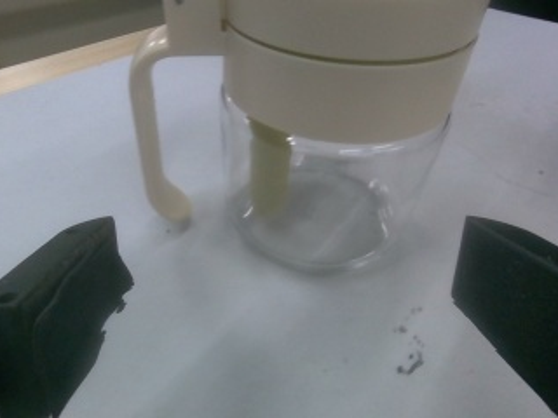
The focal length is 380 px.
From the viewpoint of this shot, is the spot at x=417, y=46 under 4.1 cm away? nope
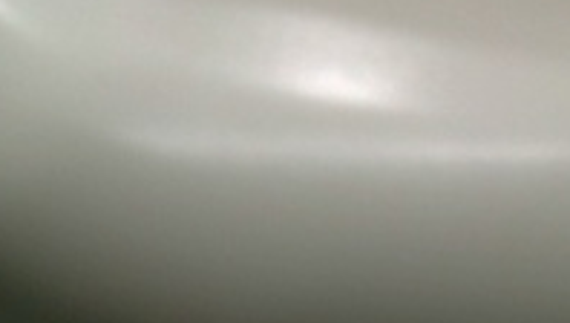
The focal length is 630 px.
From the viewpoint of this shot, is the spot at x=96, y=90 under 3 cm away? nope
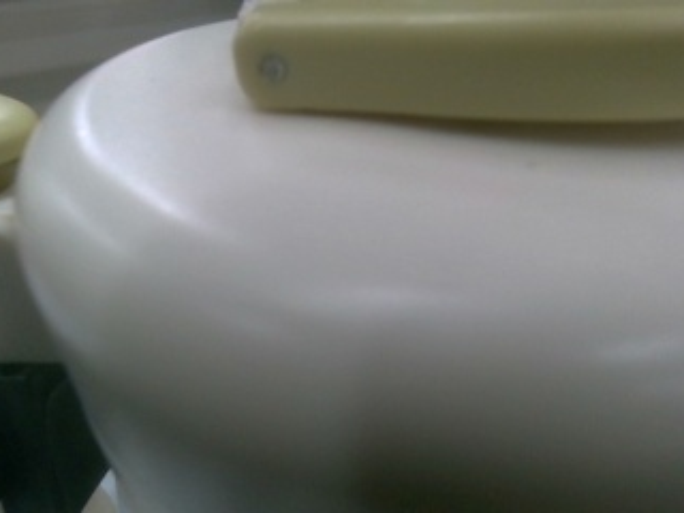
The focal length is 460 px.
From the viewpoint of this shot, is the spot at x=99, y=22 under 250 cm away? yep
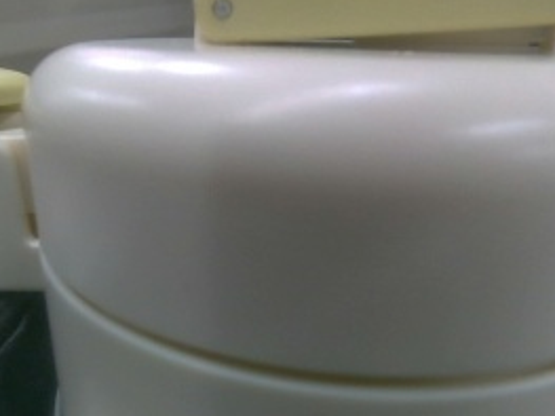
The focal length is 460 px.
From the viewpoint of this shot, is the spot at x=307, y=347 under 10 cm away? yep
